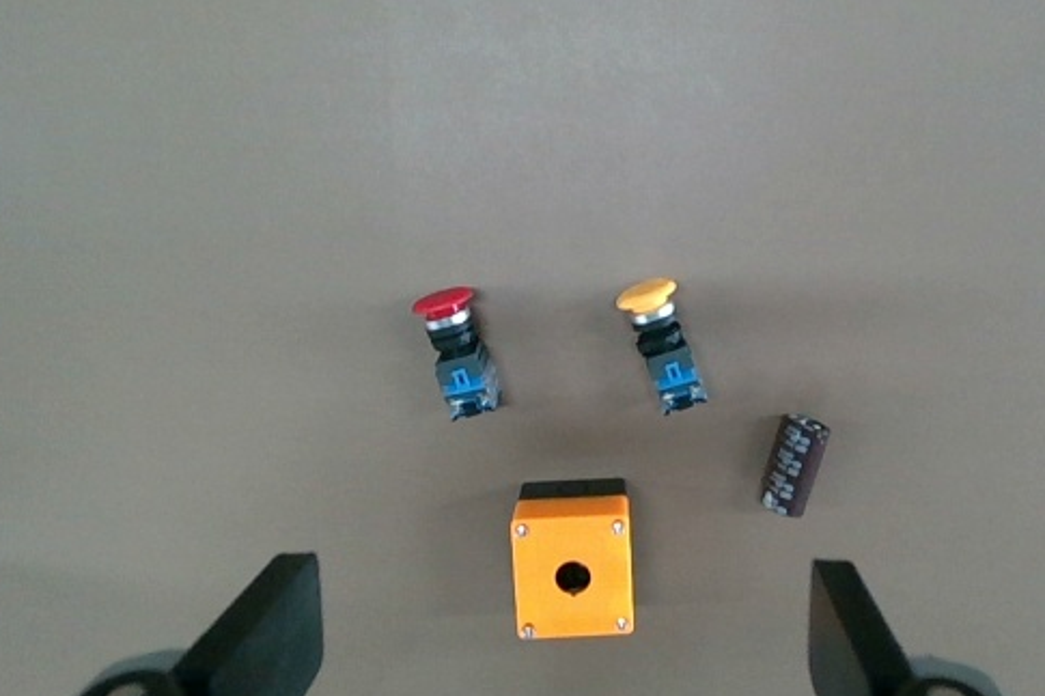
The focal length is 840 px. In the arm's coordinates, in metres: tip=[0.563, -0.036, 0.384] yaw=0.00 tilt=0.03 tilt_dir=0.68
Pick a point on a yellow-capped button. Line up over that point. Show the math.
Yellow-capped button: at (638, 300)
Going straight down, the gripper lands at: (594, 309)
Error right in the picture ≈ 0.027 m
Error up in the picture ≈ 0.009 m
Picture right, in the arm's axes = (cos(yaw), sin(yaw)) = (cos(0.00), sin(0.00)) = (1.000, 0.000)
Picture up, in the arm's axes = (-sin(yaw), cos(yaw)) = (0.000, 1.000)
Move = error right × picture right + error up × picture up = 0.027 × (1.000, 0.000) + 0.009 × (0.000, 1.000) = (0.027, 0.009) m
Target = tip + move = (0.563, -0.036) + (0.027, 0.009) = (0.590, -0.027) m
Distance to move = √(0.027² + 0.009²) = 0.028 m
Lined up before moving (within 0.02 m)? 0.028 ≥ 0.02, so no
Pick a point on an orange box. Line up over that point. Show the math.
Orange box: at (572, 526)
Going straight down, the gripper lands at: (594, 309)
Error right in the picture ≈ -0.016 m
Error up in the picture ≈ -0.126 m
Picture right, in the arm's axes = (cos(yaw), sin(yaw)) = (cos(0.00), sin(0.00)) = (1.000, 0.000)
Picture up, in the arm's axes = (-sin(yaw), cos(yaw)) = (0.000, 1.000)
Move = error right × picture right + error up × picture up = -0.016 × (1.000, 0.000) + (-0.126) × (0.000, 1.000) = (-0.016, -0.126) m
Target = tip + move = (0.563, -0.036) + (-0.016, -0.126) = (0.547, -0.162) m
Distance to move = √((-0.016)² + (-0.126)²) = 0.127 m
Lined up before moving (within 0.02 m)? 0.127 ≥ 0.02, so no
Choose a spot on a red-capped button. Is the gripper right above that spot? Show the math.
Red-capped button: at (442, 304)
Going straight down, the gripper lands at: (594, 309)
Error right in the picture ≈ -0.093 m
Error up in the picture ≈ 0.009 m
Picture right, in the arm's axes = (cos(yaw), sin(yaw)) = (cos(0.00), sin(0.00)) = (1.000, 0.000)
Picture up, in the arm's axes = (-sin(yaw), cos(yaw)) = (0.000, 1.000)
Move = error right × picture right + error up × picture up = -0.093 × (1.000, 0.000) + 0.009 × (0.000, 1.000) = (-0.093, 0.009) m
Target = tip + move = (0.563, -0.036) + (-0.093, 0.009) = (0.470, -0.027) m
Distance to move = √((-0.093)² + 0.009²) = 0.093 m
Lined up (within 0.02 m)? 0.093 ≥ 0.02, so no
